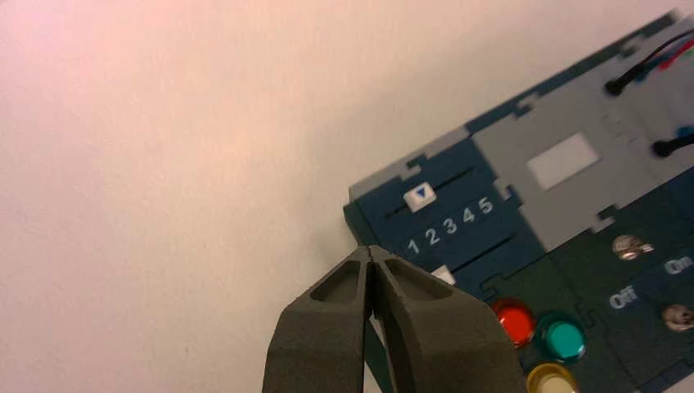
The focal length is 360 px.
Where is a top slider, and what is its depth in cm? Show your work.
Location: (420, 196)
Opposite edges: (407, 204), (433, 189)
Size in the image = √((433 - 407)² + (204 - 189)²) = 30 px
True size ≈ 2.0 cm
Depth = focal length × true size / size in the image = 360 × 2.0 / 30 = 24.0 cm
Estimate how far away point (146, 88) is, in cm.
37.2
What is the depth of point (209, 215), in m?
0.342
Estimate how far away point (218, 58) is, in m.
0.377
